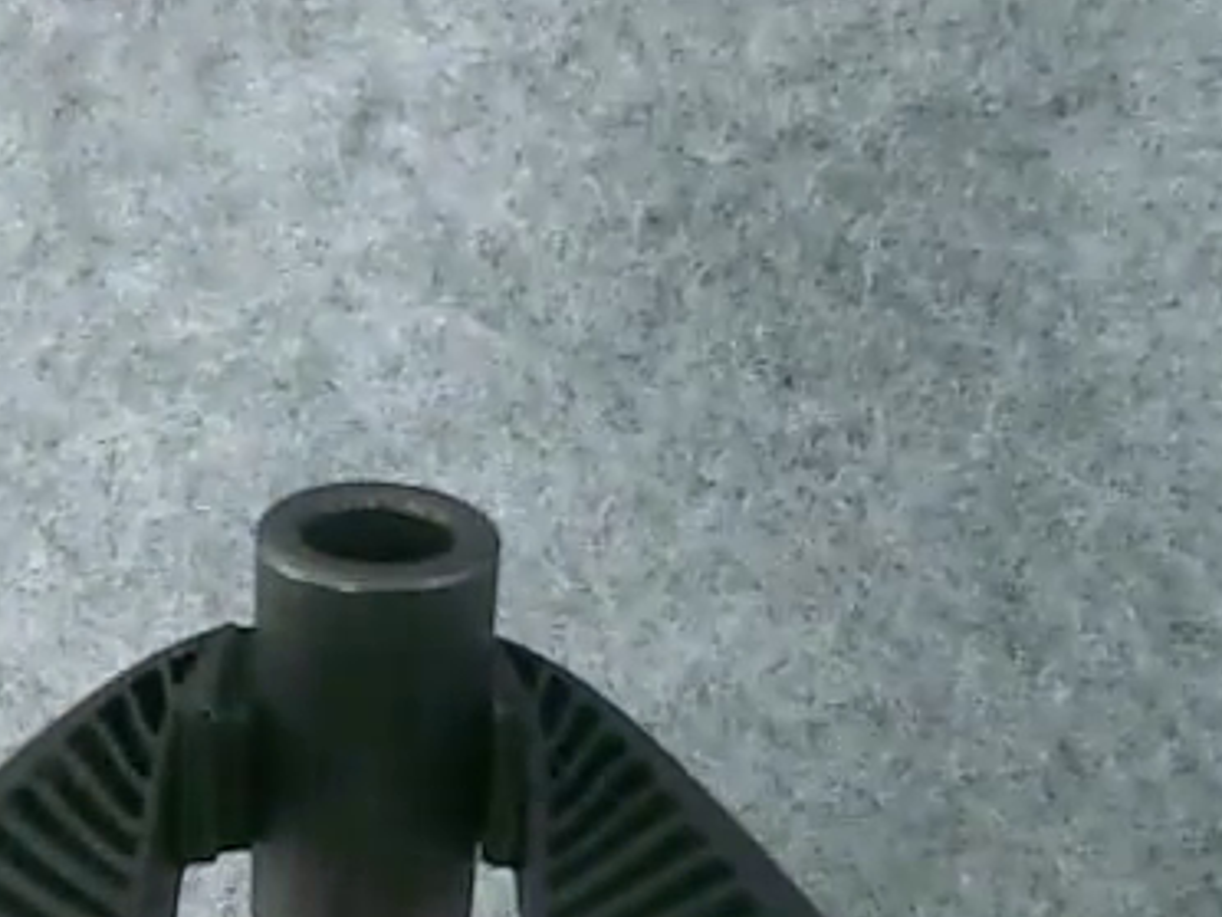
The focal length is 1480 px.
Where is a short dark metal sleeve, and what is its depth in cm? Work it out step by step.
Pixel: (372, 639)
Endpoints: (258, 727), (488, 736)
Span in the image = sqrt((488 - 258)^2 + (736 - 727)^2) = 230 px
Physical span ≈ 1.9 cm
Depth = focal length * physical span / span in the image = 1480 * 1.9 / 230 = 12.2 cm
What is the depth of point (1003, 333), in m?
0.220
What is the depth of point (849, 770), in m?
0.216
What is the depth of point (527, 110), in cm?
24.4
